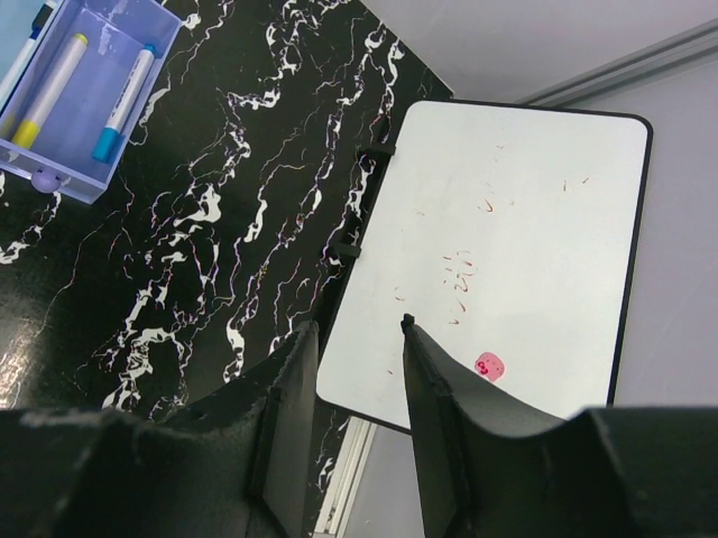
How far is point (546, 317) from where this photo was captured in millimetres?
453

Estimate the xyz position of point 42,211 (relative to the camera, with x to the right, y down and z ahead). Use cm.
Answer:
(-27.5, -5.4, 37.1)

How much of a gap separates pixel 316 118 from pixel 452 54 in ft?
0.79

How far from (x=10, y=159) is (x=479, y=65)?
1.867 feet

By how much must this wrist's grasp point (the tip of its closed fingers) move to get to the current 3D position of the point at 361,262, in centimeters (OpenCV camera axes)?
(0.0, -3.3, 38.0)

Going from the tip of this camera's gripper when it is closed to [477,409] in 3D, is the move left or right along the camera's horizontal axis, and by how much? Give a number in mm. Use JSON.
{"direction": "right", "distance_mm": 22}

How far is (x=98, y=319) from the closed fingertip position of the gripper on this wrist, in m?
0.34

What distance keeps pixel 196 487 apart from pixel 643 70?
64.4cm

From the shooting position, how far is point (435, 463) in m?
0.09

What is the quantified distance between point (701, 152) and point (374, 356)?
404 millimetres

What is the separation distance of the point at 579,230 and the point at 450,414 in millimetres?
462

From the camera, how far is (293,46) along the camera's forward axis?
1.717 feet

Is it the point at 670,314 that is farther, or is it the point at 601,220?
the point at 601,220

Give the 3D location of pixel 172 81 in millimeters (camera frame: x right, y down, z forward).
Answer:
(-193, -194, 439)

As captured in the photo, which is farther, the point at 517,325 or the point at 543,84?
the point at 543,84

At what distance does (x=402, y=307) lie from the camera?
19.56 inches

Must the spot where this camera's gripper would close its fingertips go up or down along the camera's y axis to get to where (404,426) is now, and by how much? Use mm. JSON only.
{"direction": "down", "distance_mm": 138}

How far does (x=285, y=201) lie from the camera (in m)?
0.51

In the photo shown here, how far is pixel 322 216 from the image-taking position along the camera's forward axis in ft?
1.76

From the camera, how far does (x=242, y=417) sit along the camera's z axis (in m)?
0.07

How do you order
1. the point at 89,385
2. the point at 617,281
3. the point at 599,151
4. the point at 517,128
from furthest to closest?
the point at 517,128, the point at 599,151, the point at 617,281, the point at 89,385

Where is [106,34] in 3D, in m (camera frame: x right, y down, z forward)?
(-0.237, -0.221, 0.400)

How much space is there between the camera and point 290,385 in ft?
0.31

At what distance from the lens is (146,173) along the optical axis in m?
0.42

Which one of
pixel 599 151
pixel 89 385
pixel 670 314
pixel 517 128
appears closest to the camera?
pixel 89 385

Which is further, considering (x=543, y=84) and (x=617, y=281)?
(x=543, y=84)

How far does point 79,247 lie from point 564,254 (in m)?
0.48
